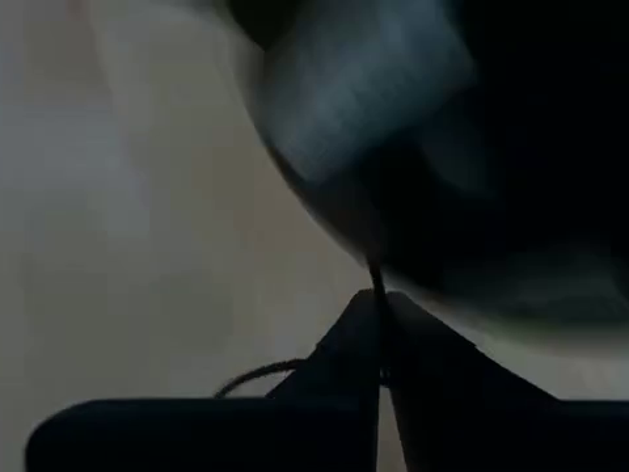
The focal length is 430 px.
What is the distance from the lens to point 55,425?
1.44 inches

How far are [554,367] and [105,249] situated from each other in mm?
135

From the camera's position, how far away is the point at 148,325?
0.124m

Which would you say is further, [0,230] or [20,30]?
[20,30]

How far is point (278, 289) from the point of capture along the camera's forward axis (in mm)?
126

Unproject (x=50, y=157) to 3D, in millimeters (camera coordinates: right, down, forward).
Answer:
(-87, -26, 146)

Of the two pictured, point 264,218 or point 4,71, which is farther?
point 4,71

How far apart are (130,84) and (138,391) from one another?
104 millimetres

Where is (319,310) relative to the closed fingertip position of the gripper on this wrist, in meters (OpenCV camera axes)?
(-0.016, 0.002, 0.015)

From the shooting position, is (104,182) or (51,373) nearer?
(51,373)

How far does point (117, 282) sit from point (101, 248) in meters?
0.013

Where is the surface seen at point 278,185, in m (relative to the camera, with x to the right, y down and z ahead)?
(-0.011, -0.016, 0.138)

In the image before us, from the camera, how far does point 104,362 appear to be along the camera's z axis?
4.78 inches

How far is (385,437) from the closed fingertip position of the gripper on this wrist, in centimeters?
3.4

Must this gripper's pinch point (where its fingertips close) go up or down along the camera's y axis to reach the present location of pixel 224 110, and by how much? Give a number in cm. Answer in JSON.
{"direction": "up", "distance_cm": 6.2}

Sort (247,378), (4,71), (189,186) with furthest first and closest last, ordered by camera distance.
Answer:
1. (4,71)
2. (189,186)
3. (247,378)

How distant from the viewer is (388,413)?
113mm

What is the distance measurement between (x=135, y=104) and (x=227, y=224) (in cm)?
5.8

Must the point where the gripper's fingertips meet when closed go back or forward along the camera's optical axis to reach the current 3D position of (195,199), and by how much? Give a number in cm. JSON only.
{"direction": "forward", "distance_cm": 3.0}

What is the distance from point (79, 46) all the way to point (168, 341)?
0.117m

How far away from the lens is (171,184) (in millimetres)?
140

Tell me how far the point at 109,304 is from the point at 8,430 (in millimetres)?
39

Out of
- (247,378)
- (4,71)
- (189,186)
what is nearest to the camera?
(247,378)

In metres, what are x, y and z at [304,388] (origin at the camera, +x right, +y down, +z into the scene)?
(-0.001, 0.022, 0.060)

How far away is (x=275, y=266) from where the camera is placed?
129 mm

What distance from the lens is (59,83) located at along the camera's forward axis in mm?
157

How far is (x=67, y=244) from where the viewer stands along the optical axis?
0.135m
